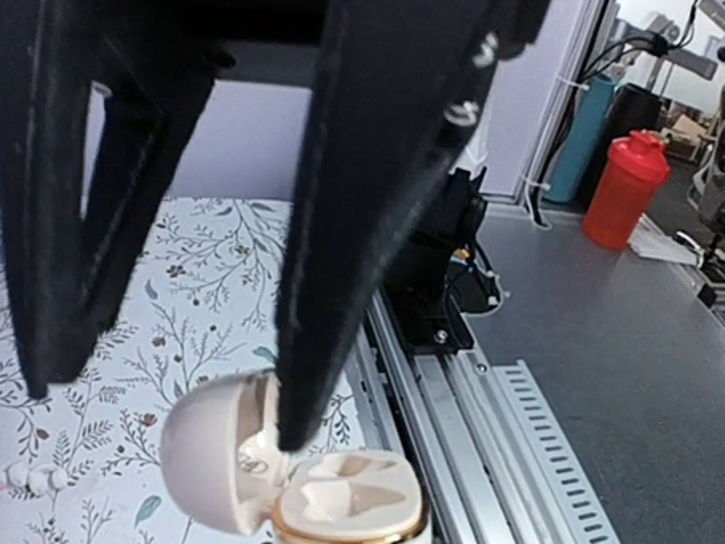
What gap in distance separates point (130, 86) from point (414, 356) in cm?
40.1

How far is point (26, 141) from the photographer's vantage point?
0.066 meters

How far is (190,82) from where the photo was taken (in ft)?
0.375

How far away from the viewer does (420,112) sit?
60mm

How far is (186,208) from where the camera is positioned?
598 millimetres

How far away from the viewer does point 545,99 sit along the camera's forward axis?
0.696 m

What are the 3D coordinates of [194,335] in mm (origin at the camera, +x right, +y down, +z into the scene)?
(-141, 53, 441)

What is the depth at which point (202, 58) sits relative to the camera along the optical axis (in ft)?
0.375

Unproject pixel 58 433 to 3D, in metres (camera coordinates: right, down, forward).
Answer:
(-0.215, 0.112, 0.332)

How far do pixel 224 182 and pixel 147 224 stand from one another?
1.930ft

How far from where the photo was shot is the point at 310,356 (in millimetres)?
69

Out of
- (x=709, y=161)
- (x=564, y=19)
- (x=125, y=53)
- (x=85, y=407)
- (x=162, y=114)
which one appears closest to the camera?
(x=125, y=53)

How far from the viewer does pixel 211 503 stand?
0.067 m

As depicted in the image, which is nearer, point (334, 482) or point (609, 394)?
point (334, 482)

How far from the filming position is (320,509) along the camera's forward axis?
2.72 inches

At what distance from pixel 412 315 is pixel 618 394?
0.720ft

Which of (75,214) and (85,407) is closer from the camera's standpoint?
(75,214)

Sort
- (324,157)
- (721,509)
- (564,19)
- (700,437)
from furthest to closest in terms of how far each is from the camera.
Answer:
(564,19) → (700,437) → (721,509) → (324,157)

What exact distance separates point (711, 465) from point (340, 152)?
533 millimetres

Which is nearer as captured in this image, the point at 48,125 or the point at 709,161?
the point at 48,125

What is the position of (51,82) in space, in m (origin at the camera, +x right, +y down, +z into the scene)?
(-0.045, -0.028, 0.067)

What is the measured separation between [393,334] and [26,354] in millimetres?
429
